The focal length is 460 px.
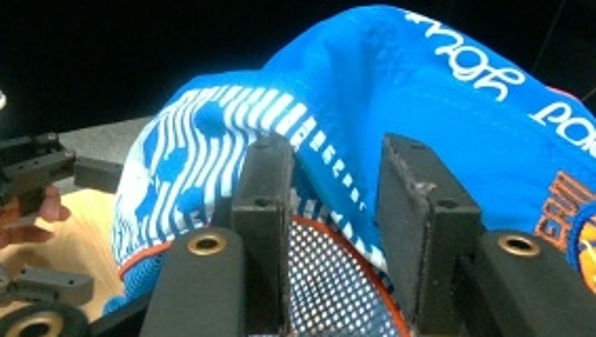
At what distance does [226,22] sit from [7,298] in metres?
1.070

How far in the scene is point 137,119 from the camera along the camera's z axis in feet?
4.285

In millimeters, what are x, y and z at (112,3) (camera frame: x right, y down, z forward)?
(-445, -397, 1074)

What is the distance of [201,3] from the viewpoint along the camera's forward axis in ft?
3.795

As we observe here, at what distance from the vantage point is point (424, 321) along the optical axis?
85 millimetres

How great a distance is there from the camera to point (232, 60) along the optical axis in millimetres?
1295

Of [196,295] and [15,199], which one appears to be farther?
[15,199]

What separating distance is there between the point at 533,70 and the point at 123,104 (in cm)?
118.7

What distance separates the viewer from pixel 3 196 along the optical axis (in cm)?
29.8

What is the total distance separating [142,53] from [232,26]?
25.1cm

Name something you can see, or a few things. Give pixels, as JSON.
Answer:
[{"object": "cap", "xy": [477, 131]}]

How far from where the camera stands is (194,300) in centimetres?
6.0

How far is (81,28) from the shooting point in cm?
108.4

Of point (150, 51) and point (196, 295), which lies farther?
point (150, 51)

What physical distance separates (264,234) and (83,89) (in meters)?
1.269

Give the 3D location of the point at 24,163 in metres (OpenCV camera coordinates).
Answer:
(-0.192, -0.004, 0.315)

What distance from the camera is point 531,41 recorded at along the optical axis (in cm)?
129.3

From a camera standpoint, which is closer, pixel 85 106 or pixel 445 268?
pixel 445 268
